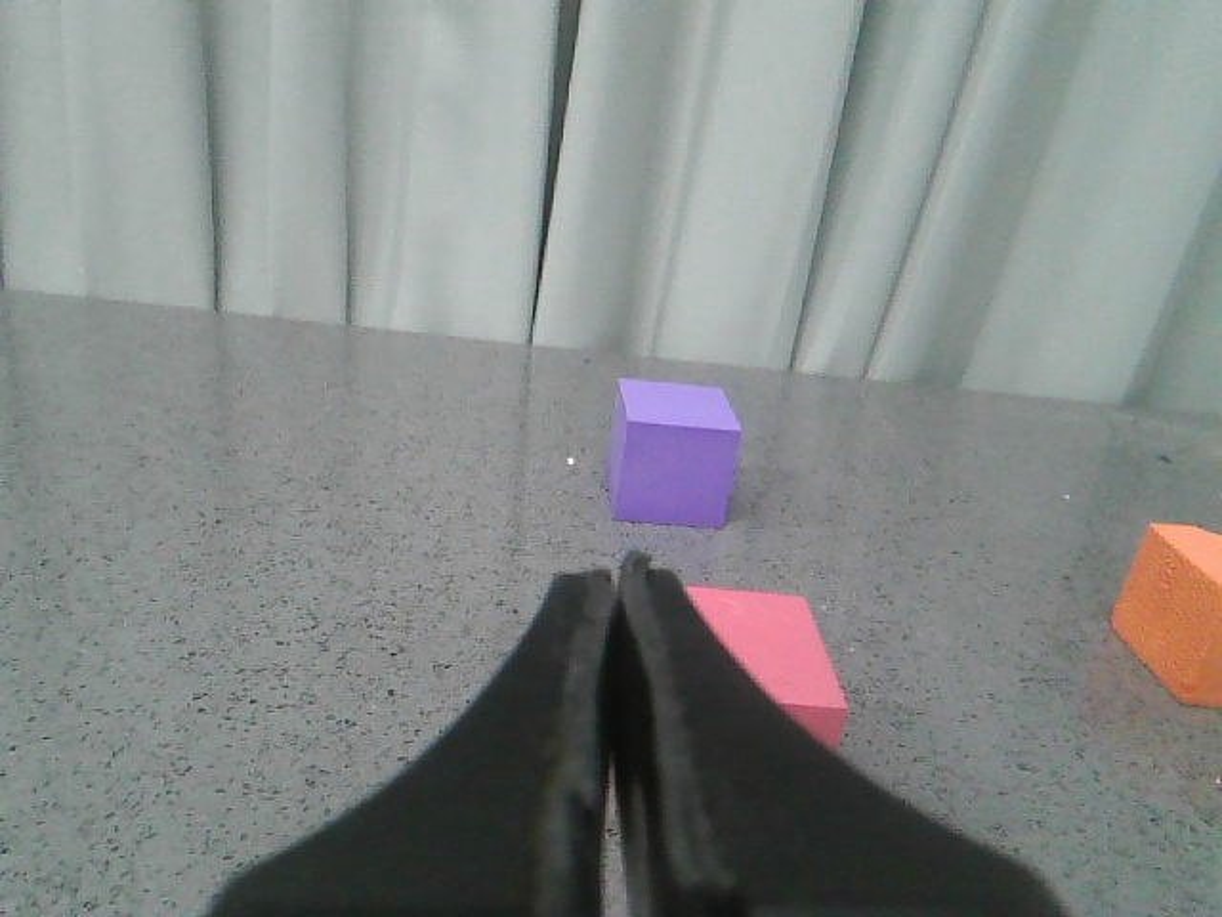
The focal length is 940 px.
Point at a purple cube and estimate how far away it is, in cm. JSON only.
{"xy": [673, 453], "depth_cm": 49.3}
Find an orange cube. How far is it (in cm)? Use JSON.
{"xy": [1179, 612], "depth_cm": 42.8}
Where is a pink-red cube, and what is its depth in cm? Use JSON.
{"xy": [774, 656], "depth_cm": 31.9}
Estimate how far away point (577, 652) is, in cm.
9.1
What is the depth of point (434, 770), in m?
0.070
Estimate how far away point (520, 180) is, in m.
0.676
